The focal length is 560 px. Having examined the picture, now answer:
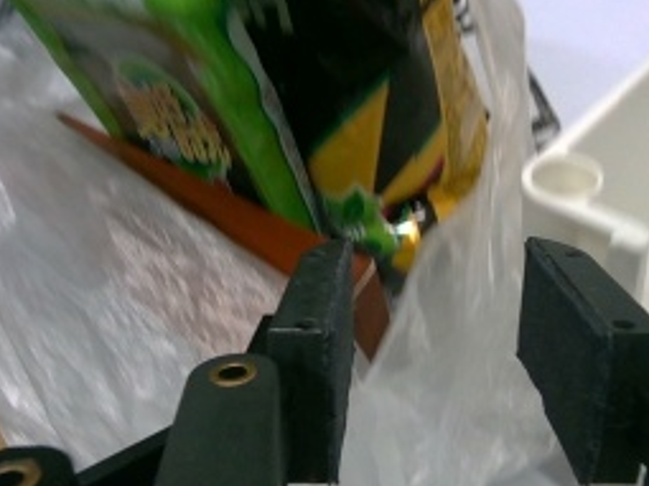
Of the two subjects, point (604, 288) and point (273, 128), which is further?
point (273, 128)

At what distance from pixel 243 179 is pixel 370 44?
0.191 feet

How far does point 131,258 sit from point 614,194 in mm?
158

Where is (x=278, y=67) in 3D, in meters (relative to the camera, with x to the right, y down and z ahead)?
(-0.012, -0.047, 0.152)

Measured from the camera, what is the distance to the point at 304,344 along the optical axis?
7.3 cm

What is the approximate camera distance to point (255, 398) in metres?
0.065

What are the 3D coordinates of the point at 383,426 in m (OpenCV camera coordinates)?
(0.018, 0.055, 0.165)

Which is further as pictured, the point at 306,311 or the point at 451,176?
the point at 451,176

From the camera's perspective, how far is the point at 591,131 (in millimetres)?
138

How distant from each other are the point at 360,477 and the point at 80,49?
156 millimetres

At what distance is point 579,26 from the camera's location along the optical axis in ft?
1.100

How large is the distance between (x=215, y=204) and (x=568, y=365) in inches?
5.20

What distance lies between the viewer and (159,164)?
208mm

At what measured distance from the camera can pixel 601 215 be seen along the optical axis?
11.5 centimetres

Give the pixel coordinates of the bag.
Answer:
(16, 276)

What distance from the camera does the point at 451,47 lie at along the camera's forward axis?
6.57 inches

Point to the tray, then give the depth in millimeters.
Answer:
(619,148), 155 millimeters

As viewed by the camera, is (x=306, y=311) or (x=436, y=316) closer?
(x=306, y=311)

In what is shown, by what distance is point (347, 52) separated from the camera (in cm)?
15.1
